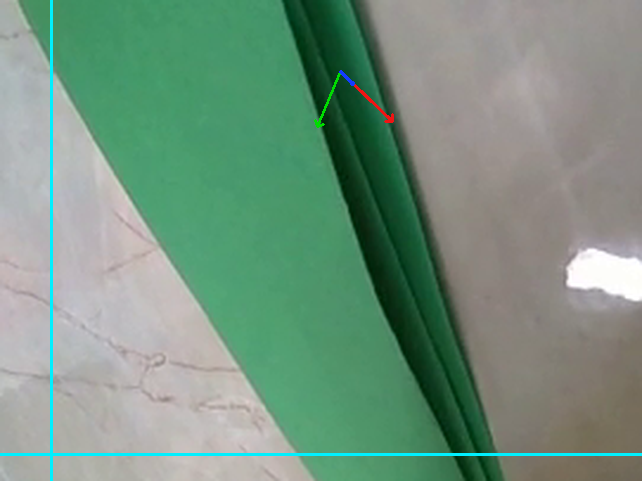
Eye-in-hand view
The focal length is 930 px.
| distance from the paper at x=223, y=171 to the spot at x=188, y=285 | 1.8 cm |
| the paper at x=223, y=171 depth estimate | 8.8 cm |
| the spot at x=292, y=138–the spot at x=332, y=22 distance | 1.1 cm |
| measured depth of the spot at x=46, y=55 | 10.5 cm |
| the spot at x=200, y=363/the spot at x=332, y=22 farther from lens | The spot at x=200, y=363 |
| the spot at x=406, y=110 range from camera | 7.0 cm |
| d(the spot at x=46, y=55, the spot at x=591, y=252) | 6.7 cm |
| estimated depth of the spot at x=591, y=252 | 6.2 cm |
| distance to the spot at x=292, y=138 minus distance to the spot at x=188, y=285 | -2.3 cm |
